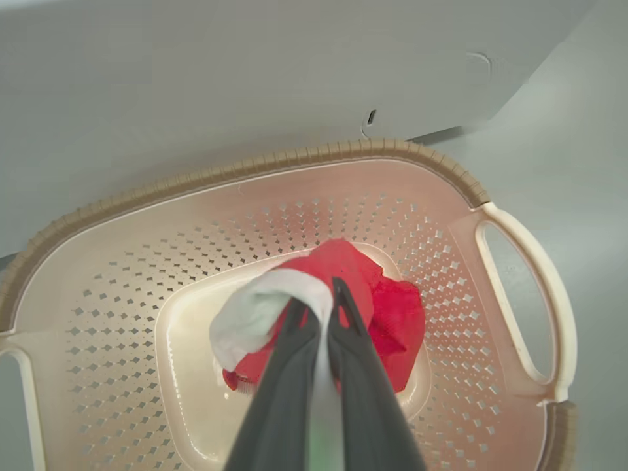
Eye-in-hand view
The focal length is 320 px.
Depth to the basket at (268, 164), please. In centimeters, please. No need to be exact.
approx. 17 cm
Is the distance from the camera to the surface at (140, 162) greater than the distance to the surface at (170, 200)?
yes
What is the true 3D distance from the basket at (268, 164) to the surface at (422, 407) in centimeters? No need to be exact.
approx. 21 cm
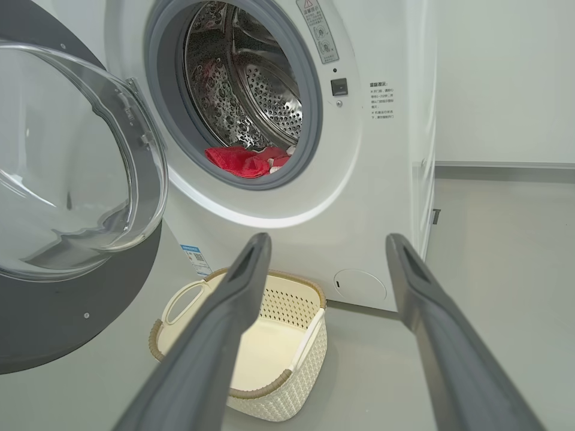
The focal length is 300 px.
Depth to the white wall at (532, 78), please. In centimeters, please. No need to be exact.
approx. 66 cm
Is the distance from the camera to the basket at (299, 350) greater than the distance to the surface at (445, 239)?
no
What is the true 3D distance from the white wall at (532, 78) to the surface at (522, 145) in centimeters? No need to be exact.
approx. 19 cm
